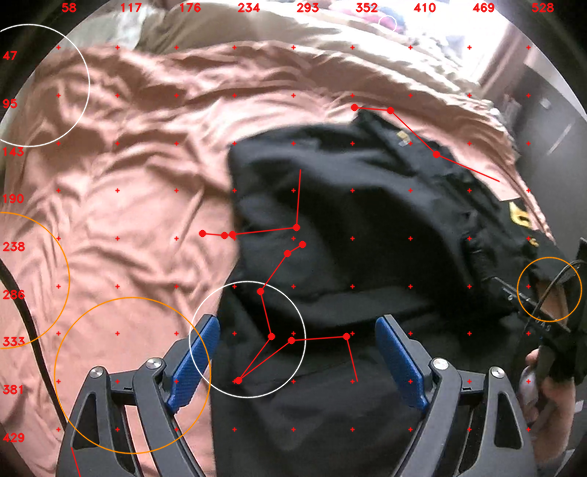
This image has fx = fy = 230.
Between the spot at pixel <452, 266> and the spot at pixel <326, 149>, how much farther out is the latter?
8.8 cm

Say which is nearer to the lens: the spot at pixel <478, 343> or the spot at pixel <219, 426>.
The spot at pixel <219, 426>

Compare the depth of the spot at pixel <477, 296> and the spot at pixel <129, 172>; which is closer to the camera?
The spot at pixel <477, 296>

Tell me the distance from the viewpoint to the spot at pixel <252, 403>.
14.1 cm

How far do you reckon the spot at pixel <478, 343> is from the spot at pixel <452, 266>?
10.4 cm

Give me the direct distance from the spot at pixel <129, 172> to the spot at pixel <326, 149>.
28.8 cm

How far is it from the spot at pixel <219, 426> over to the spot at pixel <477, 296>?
29.0 cm

